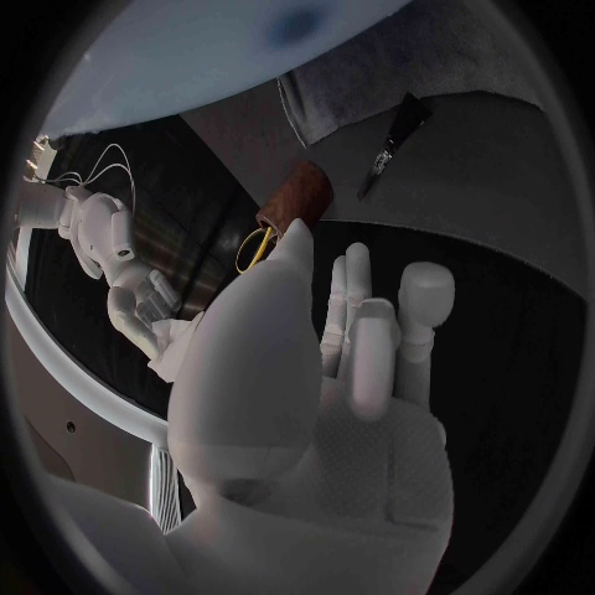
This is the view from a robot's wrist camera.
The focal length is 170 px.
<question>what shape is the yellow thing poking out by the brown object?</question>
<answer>a thin loop</answer>
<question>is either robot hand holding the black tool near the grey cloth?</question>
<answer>no, the black tool is just lying on the surface.</answer>
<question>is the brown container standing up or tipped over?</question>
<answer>it looks tipped over on its side.</answer>
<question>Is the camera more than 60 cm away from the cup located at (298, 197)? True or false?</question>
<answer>false</answer>
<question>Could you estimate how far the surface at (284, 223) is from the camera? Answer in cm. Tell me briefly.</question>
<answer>In camera coordinates, the surface at (284, 223) has a depth of 25.3 cm.</answer>
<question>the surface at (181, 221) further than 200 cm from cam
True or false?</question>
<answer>false</answer>
